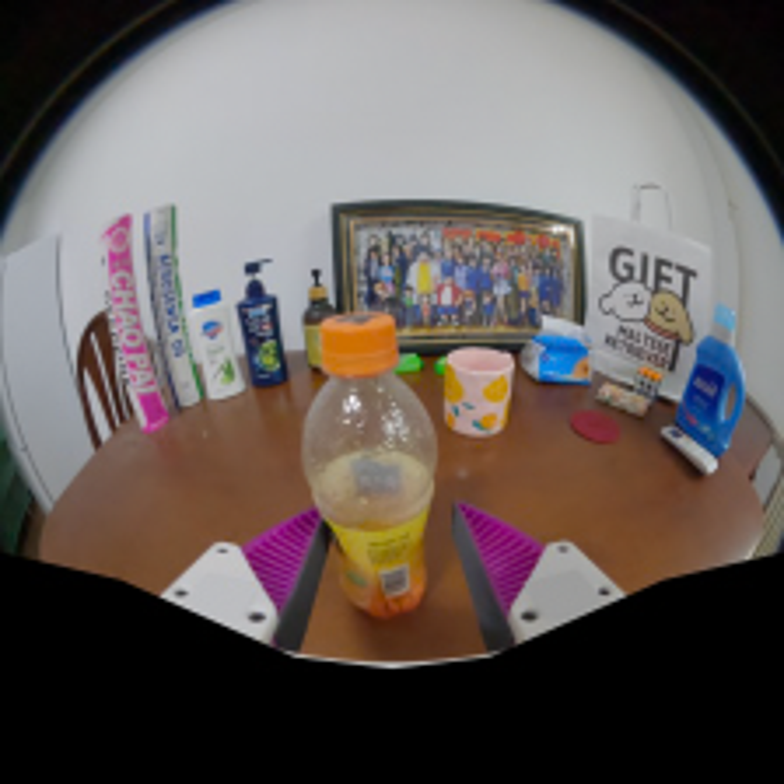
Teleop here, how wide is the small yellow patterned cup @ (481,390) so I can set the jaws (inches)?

approx. 3.2 inches

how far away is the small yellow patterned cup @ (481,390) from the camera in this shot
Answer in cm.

approx. 36.8 centimetres

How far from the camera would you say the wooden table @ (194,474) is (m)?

approx. 0.336 metres

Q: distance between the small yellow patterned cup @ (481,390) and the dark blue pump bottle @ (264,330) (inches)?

approx. 15.5 inches

